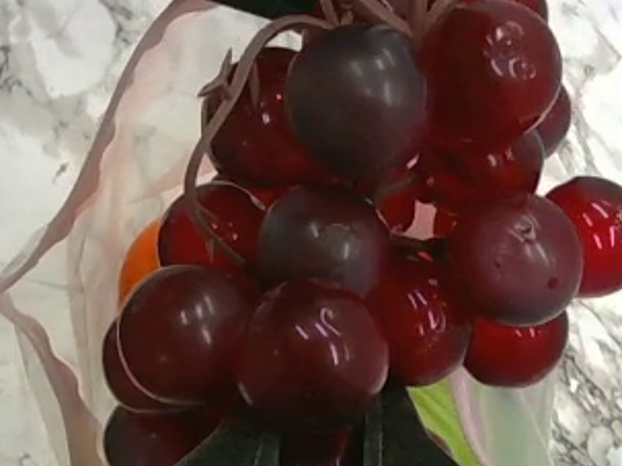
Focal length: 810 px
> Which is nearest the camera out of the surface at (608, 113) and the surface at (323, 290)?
the surface at (323, 290)
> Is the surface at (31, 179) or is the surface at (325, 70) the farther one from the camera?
the surface at (31, 179)
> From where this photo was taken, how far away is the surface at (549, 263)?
111 mm
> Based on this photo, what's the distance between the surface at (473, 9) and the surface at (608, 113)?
499 mm
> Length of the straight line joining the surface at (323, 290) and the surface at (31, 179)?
357 mm
